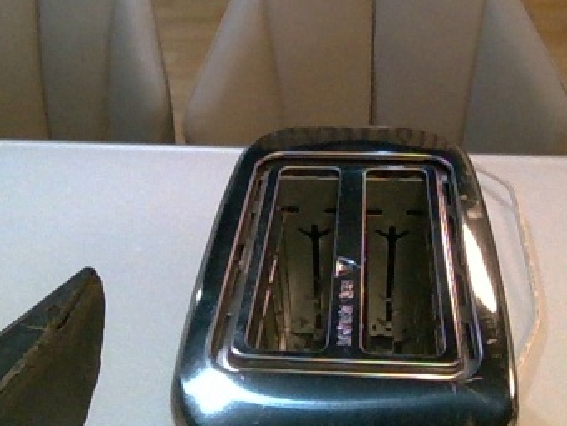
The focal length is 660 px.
Q: How far must the jaws travel forward to reach the level of the toaster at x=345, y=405?
a. 10.5 in
b. 6.7 in
c. 2.7 in
d. 4.3 in
A: d.
Q: In the wrist camera image, does the gripper need to move up or down to point straight at the toaster?
a. down
b. up
A: a.
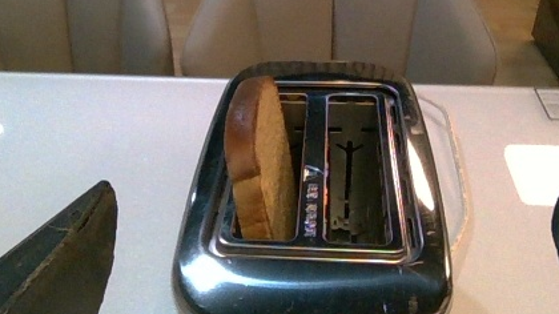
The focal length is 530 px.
Q: How far must the jaws travel forward to reach the level of the bread at x=260, y=158?
a. 6.8 in
b. 13.5 in
A: a.
Q: In the wrist camera image, does the gripper need to move up or down to point straight at the toaster at x=317, y=290?
a. down
b. up
A: a.
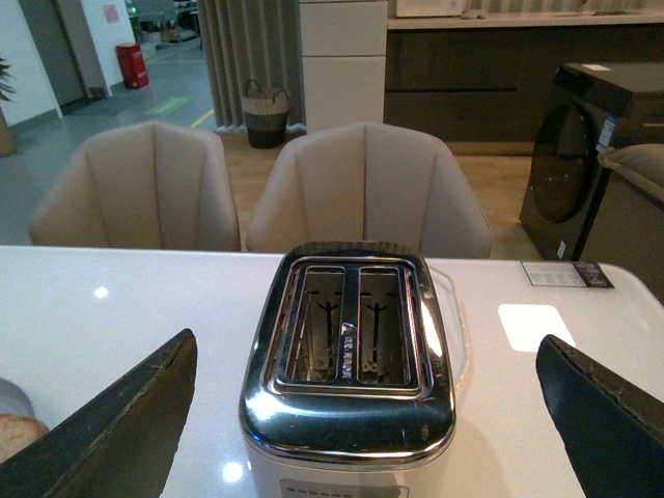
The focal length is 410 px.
Q: How far must the jaws travel forward to reach the level of the toaster at x=348, y=363?
a. 24.7 in
b. 12.2 in
c. 6.0 in
A: c.
Q: In the wrist camera image, does the gripper need to move up or down to point straight at the toaster at x=348, y=363?
a. down
b. up
A: a.
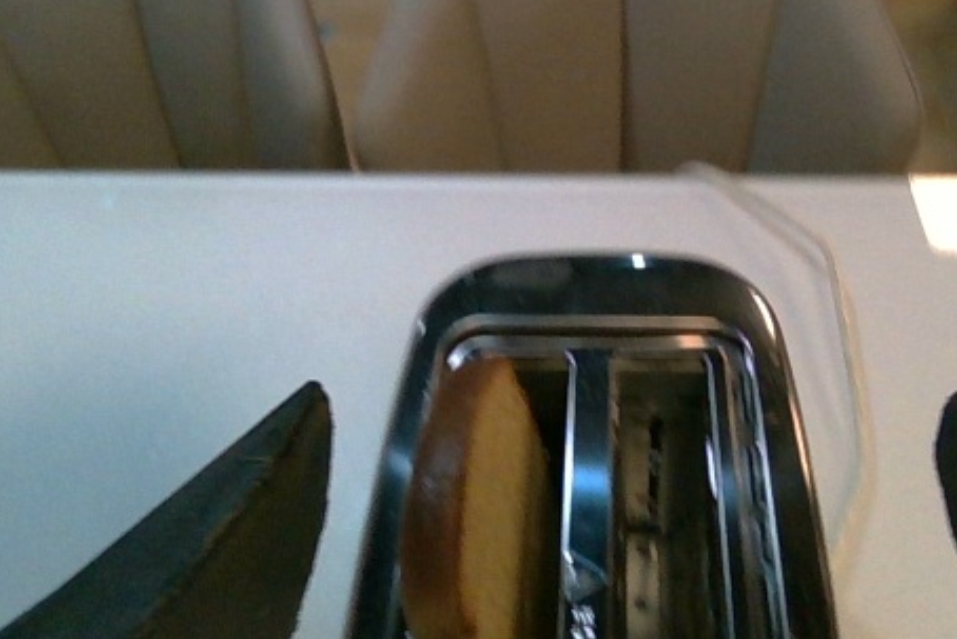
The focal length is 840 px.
Q: How far must the jaws travel forward to reach the level of the bread at x=471, y=524?
a. 0.4 in
b. 3.8 in
c. 0.9 in
d. 1.8 in
A: b.
Q: In the wrist camera image, does the gripper need to move up or down to point straight at the bread at x=471, y=524?
a. up
b. down
A: b.
